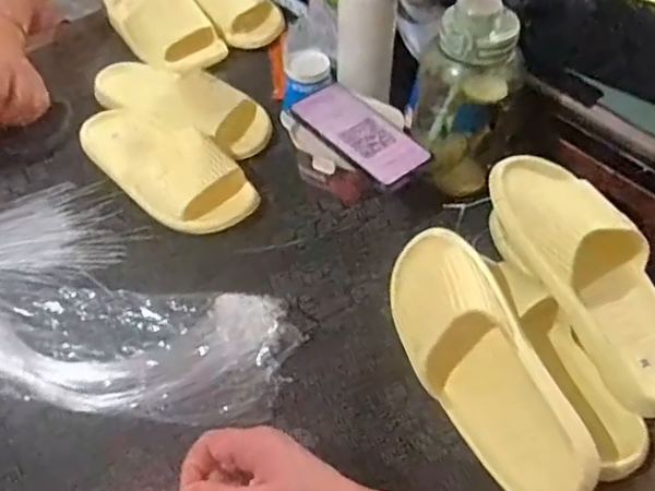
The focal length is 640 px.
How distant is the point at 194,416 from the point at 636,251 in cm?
40.9

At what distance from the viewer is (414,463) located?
1.799 feet

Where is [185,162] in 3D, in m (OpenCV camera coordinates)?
(-0.154, -0.090, 0.687)

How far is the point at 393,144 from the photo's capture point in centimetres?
67.8

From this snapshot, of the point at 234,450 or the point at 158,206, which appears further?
the point at 158,206

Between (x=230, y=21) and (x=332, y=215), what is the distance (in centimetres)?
37.5

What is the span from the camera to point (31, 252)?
26.76 inches

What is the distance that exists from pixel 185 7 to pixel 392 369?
606 millimetres

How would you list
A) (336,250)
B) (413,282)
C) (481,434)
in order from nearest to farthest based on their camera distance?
(481,434) → (413,282) → (336,250)

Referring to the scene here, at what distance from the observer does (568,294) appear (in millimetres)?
541

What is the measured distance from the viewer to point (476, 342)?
0.506m

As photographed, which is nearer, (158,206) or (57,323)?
(57,323)

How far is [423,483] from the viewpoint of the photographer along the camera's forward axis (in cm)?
54.2

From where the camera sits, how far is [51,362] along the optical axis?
23.16 inches

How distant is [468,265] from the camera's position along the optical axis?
0.552 metres

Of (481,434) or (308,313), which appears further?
(308,313)

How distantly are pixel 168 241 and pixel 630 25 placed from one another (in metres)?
0.556

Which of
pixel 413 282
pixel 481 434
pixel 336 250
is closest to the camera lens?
pixel 481 434

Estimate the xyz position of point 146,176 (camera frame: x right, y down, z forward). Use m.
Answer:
(-0.197, -0.076, 0.694)

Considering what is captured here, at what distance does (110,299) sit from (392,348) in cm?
28.4

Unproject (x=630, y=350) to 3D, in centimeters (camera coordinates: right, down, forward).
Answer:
(25.5, 8.9, 53.5)

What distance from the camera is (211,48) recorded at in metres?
0.882

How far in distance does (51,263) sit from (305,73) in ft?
1.167
